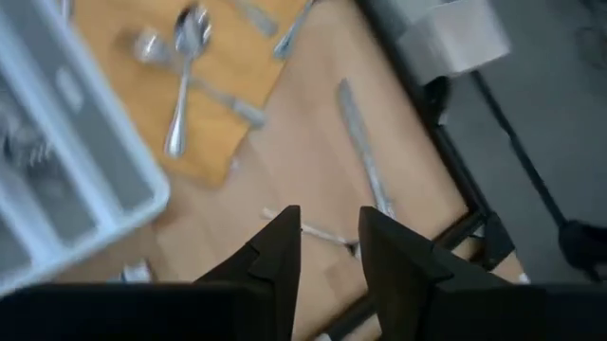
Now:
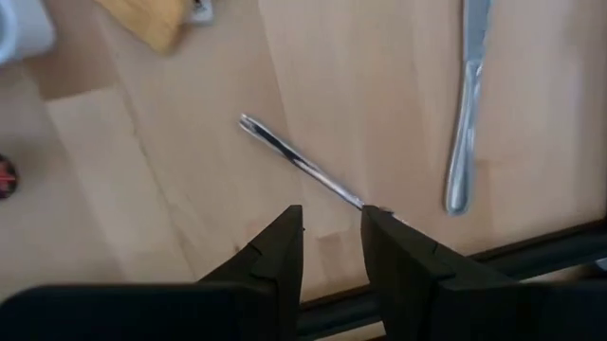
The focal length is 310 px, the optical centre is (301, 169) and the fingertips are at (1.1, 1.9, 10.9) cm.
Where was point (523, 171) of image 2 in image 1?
[415, 198]
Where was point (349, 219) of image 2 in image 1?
[337, 253]
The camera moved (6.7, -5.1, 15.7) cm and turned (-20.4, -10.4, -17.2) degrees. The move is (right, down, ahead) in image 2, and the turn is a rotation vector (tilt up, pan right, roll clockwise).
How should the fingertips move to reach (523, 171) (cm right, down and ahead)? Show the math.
Match in image 1: (415, 198)
Lens distortion: small
Corrected for the turn = (415, 198) rotated by (20.4, 10.4, 17.2) degrees = (487, 130)
Shift in y = 130 - 171 = -41 px
Pixels from centre = 130 - 169 = -39 px
Depth = (focal length * move down - pixels from centre * move ahead) / shift = (310 * (-5.1) - (-39) * 15.7) / (-41) = (-1581 - (-612.3)) / (-41) = -968.7 / (-41) = 23.6 cm
Right of the camera ≈ 17.1 cm
Down from the camera ≈ 0.2 cm
Offset = (right, down, depth) - fingertips = (17.1, 0.2, 23.6) - (1.1, 1.9, 10.9) = (16.0, -1.7, 12.7) cm
Between the fingers? no
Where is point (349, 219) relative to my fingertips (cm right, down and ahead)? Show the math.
Match in image 1: (337, 253)
Lens distortion: small
Corrected for the turn = (337, 253) rotated by (20.4, 10.4, 17.2) degrees = (383, 158)
Shift in y = 158 - 219 = -61 px
Pixels from centre = 158 - 169 = -11 px
Depth = (focal length * move down - pixels from centre * move ahead) / shift = (310 * (-5.1) - (-11) * 15.7) / (-61) = (-1581 - (-172.7)) / (-61) = -1408.3 / (-61) = 23.1 cm
Right of the camera = (x - centre x) * depth / focal length = (349 - 301) * 23.1 / 310 = 3.6 cm
Down from the camera = (y - centre y) * depth / focal length = (219 - 169) * 23.1 / 310 = 3.7 cm
Offset = (right, down, depth) - fingertips = (3.6, 3.7, 23.1) - (1.1, 1.9, 10.9) = (2.5, 1.8, 12.2) cm
Between the fingers? no
